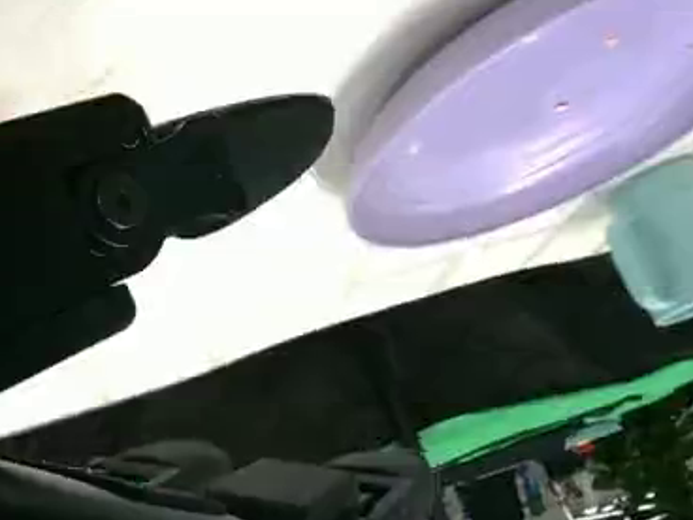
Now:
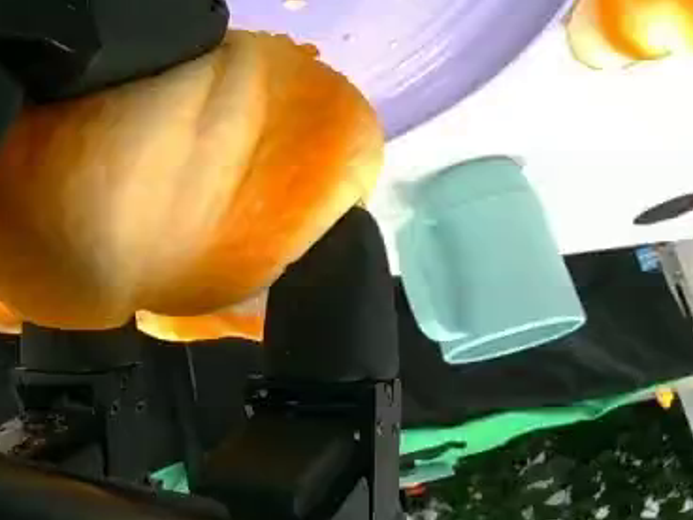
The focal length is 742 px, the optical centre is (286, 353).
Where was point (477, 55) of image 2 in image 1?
[685, 110]
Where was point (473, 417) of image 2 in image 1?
[652, 370]
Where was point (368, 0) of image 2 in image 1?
[609, 91]
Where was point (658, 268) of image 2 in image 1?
out of view
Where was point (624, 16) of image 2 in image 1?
out of view
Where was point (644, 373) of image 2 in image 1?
out of view
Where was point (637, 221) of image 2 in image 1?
out of view
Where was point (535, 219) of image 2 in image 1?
out of view
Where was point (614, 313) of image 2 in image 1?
out of view
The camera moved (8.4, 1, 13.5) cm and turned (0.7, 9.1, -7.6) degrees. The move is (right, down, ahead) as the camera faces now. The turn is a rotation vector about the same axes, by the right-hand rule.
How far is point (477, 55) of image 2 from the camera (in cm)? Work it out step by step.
Match in image 1: (685, 110)
Lens distortion: small
Without the rotation = (685, 110) rotated by (-0.7, -9.1, 7.6) degrees = (568, 180)
Parallax in y = 180 - 55 = 125 px
Pixels from centre = 180 - 353 = -173 px
Depth = (focal length × move down - pixels from centre × move ahead) / parallax = (742 × 1 - (-173) × 13.5) / 125 = (742 - (-2335.5)) / 125 = 3077.5 / 125 = 24.6 cm
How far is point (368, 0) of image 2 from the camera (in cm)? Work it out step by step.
Match in image 1: (609, 91)
Lens distortion: small
Without the rotation = (609, 91) rotated by (-0.7, -9.1, 7.6) degrees = (505, 150)
Parallax in y = 150 - 0 = 150 px
Pixels from centre = 150 - 353 = -203 px
Depth = (focal length × move down - pixels from centre × move ahead) / parallax = (742 × 1 - (-203) × 13.5) / 150 = (742 - (-2740.5)) / 150 = 3482.5 / 150 = 23.2 cm
